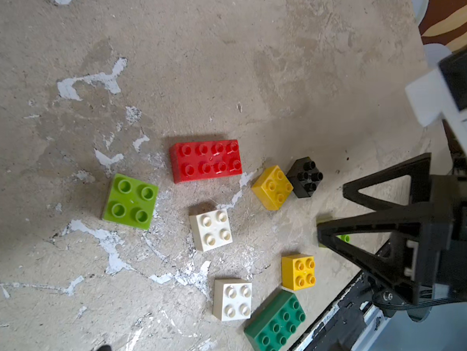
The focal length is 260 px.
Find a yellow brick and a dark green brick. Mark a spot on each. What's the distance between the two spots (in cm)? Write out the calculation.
Yellow brick: at (271, 187), depth ≈ 27.3 cm
Dark green brick: at (271, 327), depth ≈ 26.7 cm
Offset across the image ≈ 13.3 cm
Depth offset = 27.3 − 26.7 = 0.6 cm
Straight-line distance = √(offset across the image² + depth offset²) = √(13.3² + 0.6²) = 13.3 cm
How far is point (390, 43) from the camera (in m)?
0.422
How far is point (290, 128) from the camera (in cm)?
31.3
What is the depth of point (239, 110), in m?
0.279
